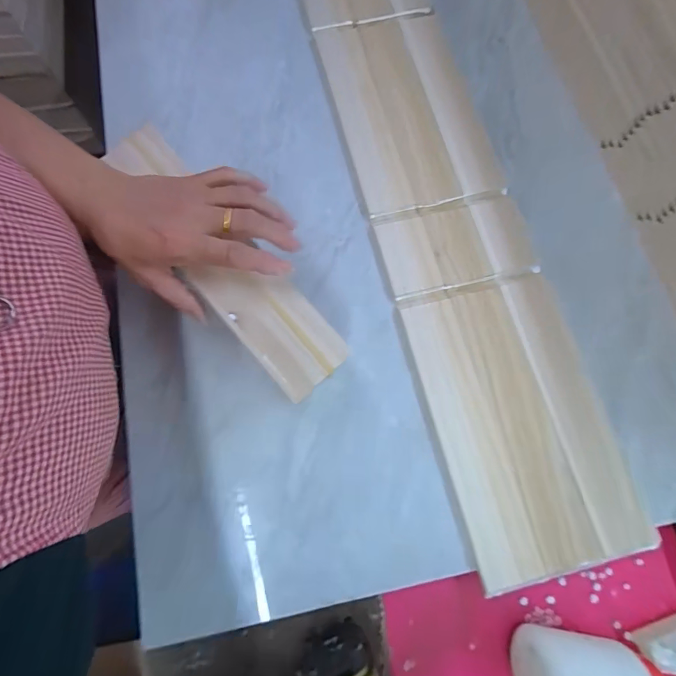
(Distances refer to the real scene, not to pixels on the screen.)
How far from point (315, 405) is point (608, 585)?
0.331 metres

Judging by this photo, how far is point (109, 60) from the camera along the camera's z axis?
0.445 meters

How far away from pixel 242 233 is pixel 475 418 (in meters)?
0.290

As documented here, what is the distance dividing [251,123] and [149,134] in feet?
0.541

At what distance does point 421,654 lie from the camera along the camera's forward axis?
16.14 inches

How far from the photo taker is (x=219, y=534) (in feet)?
1.259

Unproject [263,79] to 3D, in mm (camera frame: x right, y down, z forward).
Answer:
(-96, -332, 456)

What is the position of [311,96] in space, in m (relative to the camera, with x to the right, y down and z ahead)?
(-0.035, -0.306, 0.457)

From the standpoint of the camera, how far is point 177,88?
0.455 meters

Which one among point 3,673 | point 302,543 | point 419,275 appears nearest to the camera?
point 3,673

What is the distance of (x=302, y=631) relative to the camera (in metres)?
0.389

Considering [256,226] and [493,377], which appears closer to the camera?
[256,226]

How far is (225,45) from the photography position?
459mm

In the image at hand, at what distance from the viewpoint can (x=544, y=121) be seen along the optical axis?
1.635 ft

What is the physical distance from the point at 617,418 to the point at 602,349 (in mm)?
69

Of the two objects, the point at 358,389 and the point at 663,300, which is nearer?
the point at 358,389

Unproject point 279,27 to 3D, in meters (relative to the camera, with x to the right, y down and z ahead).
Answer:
(-0.078, -0.416, 0.468)

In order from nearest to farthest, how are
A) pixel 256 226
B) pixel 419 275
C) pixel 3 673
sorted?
pixel 3 673, pixel 256 226, pixel 419 275

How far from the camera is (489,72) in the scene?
50.5 centimetres

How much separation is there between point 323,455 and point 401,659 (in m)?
0.187

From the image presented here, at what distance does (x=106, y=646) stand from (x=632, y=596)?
2.193 ft

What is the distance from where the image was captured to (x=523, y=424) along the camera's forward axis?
1.378 ft

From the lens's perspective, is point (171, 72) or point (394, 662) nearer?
point (394, 662)
